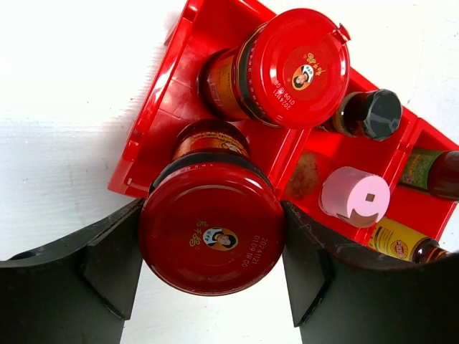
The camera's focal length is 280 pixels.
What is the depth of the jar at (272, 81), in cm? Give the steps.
Actual size ~ 5.9 cm
Opposite edges: (269, 125), (279, 14)
Size in the image = sqrt((279 - 269)**2 + (125 - 14)**2) = 111 px
Depth = focal length * actual size / size in the image = 280 * 5.9 / 111 = 14.9 cm
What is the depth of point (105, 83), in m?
0.25
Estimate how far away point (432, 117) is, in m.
0.39
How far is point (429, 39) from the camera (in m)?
0.36
